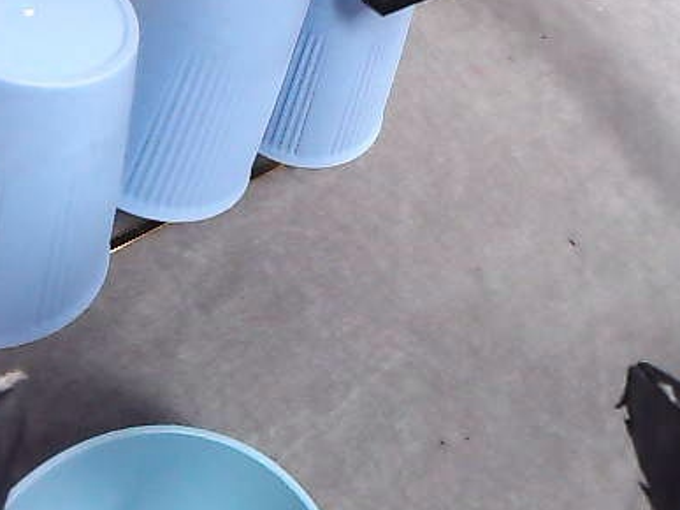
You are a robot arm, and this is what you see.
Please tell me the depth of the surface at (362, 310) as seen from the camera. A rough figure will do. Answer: 39 cm.
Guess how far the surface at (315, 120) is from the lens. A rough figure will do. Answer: 34 cm.
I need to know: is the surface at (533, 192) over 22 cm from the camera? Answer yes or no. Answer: Yes.
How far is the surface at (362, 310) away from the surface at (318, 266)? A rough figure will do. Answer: 3 cm.
